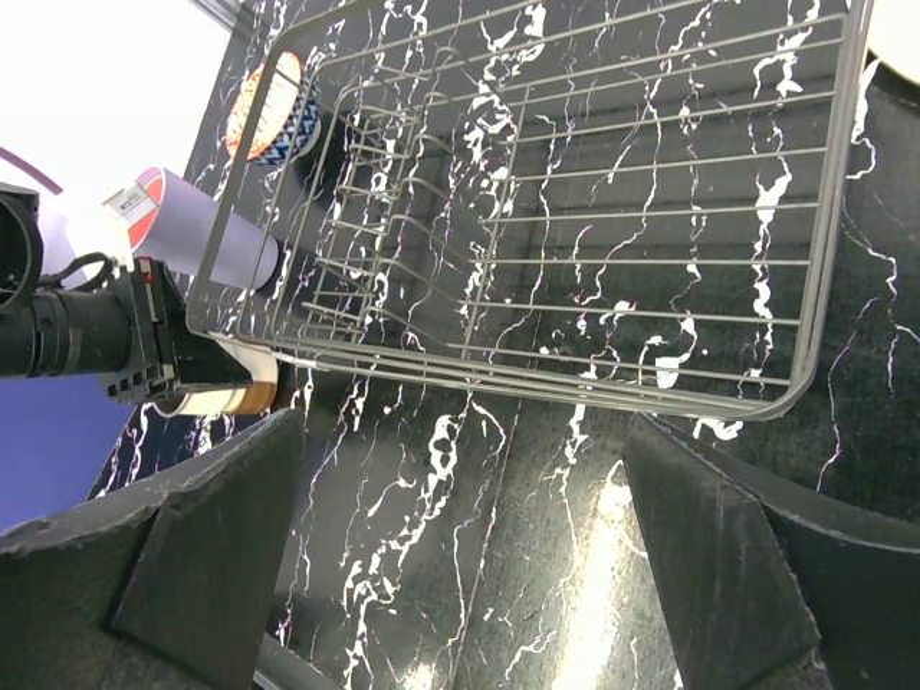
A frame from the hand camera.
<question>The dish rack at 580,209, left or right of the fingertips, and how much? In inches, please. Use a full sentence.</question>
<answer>Compared with the fingertips, the dish rack at 580,209 sits off to the side by 3.1in right.</answer>
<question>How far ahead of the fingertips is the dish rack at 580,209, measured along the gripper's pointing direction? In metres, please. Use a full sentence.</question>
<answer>Counting only the direction the gripper points, the dish rack at 580,209 is ahead of the jaw tips by 0.233m.</answer>
